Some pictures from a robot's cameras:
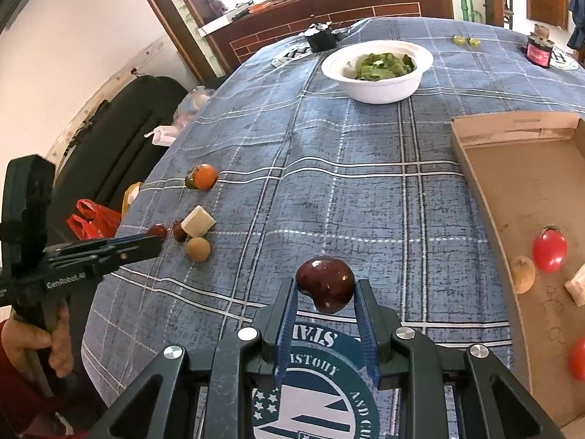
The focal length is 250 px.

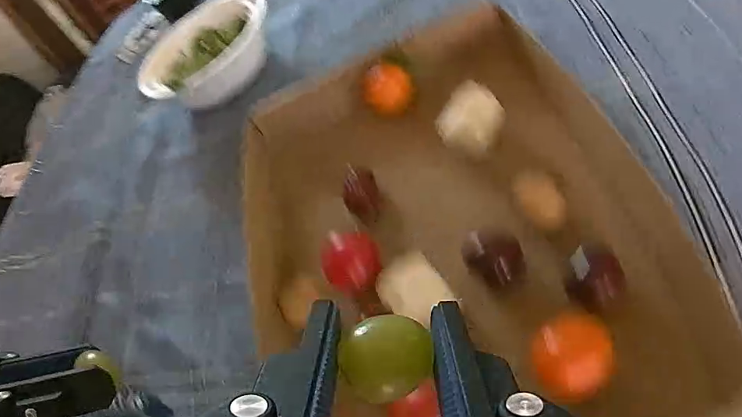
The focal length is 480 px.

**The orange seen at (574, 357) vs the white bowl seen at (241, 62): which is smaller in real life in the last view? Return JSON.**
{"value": "orange"}

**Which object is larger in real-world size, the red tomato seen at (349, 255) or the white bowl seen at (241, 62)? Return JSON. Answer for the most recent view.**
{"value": "white bowl"}

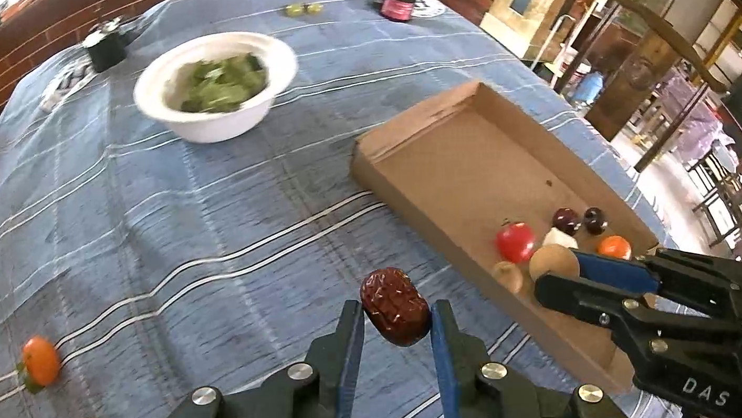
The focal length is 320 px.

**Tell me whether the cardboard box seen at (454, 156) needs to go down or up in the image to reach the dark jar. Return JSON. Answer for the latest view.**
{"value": "up"}

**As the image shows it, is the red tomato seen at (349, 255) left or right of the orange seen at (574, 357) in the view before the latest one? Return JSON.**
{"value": "left"}

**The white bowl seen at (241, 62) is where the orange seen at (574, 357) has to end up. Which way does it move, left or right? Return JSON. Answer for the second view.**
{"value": "left"}

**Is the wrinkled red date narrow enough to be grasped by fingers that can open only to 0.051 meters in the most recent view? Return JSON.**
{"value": true}

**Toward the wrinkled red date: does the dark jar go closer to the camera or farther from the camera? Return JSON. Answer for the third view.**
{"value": "closer"}

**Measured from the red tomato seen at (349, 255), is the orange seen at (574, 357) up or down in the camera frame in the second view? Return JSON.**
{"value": "down"}

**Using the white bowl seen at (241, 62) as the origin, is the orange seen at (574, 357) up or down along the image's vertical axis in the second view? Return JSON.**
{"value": "down"}

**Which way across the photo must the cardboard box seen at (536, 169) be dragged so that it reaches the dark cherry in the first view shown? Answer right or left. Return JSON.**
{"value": "left"}

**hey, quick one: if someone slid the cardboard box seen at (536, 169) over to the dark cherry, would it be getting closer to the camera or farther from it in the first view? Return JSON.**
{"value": "closer"}

